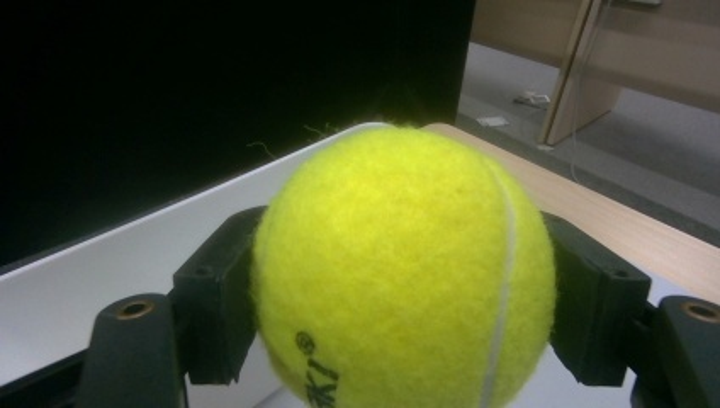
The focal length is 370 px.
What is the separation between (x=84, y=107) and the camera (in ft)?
3.06

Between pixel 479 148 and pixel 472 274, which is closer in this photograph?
pixel 472 274

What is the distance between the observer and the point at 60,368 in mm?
62

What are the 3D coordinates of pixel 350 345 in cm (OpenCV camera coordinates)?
(-0.2, 2.5, 6.4)

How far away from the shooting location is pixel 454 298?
2.46 inches

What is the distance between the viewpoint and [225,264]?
0.07 meters

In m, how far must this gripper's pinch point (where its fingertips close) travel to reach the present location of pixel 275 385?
0.16

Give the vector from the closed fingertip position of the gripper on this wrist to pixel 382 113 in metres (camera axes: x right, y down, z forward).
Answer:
(0.089, -0.383, 1.424)

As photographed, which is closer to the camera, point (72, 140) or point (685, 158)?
point (72, 140)

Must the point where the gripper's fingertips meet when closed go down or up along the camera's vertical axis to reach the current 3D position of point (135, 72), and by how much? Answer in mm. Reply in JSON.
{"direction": "up", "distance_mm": 348}

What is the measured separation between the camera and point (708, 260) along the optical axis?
32.3cm

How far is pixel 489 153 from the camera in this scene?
46.4cm

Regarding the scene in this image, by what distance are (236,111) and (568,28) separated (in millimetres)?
1259

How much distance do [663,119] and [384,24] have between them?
1493mm

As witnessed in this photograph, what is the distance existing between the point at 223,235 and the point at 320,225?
29 mm

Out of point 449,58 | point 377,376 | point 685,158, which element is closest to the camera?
point 377,376

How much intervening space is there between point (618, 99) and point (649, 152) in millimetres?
495

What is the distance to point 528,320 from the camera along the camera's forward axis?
69 mm

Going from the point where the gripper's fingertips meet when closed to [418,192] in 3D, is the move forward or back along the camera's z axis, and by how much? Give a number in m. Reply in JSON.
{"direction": "back", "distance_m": 0.046}

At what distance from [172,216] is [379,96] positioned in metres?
1.35

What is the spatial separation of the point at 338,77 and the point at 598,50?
96.7 cm

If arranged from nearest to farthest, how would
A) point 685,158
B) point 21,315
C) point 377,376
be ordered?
point 377,376, point 21,315, point 685,158

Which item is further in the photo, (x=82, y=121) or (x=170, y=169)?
(x=170, y=169)

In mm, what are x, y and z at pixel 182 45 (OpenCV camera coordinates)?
(-472, -423, 979)

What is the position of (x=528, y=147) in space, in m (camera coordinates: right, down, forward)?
(0.762, -0.254, 1.654)

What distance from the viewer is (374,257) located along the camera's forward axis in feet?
0.21

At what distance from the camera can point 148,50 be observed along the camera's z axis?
3.087 feet
